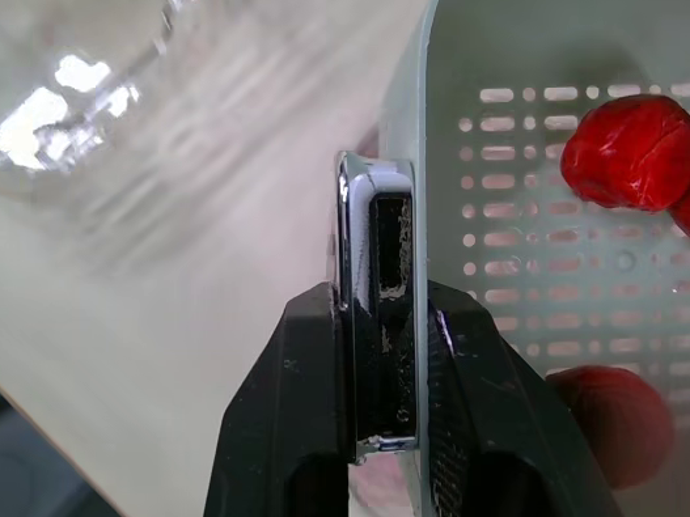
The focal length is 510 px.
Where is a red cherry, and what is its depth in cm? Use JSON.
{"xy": [633, 153], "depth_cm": 12.2}
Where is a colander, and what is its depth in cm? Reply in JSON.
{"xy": [492, 114], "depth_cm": 13.8}
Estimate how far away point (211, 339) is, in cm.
23.4
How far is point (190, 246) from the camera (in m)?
0.236
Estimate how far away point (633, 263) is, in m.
0.145
